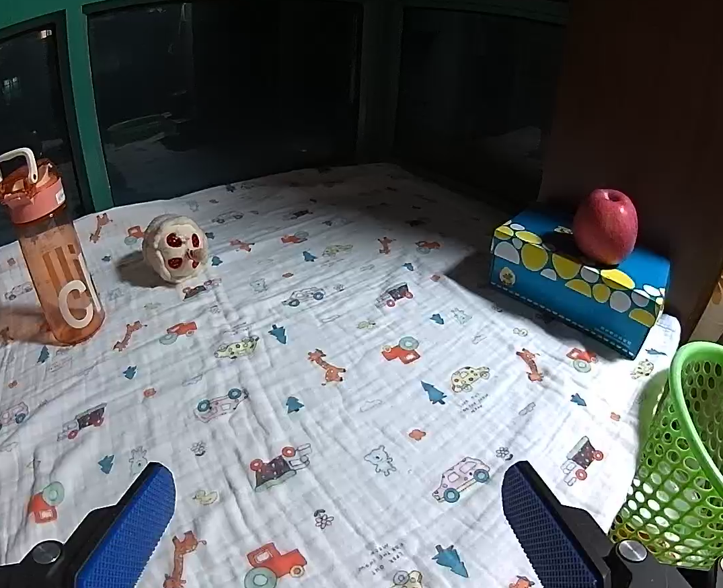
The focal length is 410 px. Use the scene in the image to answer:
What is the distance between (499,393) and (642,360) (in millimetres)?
215

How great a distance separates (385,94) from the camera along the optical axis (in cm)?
88.2

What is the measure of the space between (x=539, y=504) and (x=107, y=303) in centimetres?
54.0

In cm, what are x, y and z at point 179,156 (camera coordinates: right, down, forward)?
(-31.4, -25.3, 65.8)

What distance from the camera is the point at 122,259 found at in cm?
56.5

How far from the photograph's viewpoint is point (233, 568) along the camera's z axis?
224mm

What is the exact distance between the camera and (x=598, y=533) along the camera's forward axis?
68 mm

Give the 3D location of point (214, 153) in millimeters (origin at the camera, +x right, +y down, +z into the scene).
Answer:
(-264, -267, 705)

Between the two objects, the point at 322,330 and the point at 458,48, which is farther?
the point at 458,48

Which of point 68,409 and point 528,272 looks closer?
point 68,409

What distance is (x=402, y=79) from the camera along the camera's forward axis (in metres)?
0.863

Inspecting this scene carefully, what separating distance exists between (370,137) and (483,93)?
296 millimetres

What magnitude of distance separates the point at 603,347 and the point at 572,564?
1.456ft

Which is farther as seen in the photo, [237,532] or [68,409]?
[68,409]

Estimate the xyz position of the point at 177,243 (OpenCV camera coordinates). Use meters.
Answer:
(-0.226, -0.068, 0.477)

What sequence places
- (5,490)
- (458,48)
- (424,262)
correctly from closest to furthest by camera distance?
(5,490) → (424,262) → (458,48)

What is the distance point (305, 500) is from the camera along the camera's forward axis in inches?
10.86

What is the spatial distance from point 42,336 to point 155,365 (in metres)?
0.195

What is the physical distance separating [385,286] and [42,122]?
574mm

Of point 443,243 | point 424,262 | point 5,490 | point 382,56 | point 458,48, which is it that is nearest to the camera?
point 5,490

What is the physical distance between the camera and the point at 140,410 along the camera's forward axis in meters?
0.334

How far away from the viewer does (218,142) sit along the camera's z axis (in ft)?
2.289

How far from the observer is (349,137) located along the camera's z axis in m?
0.908
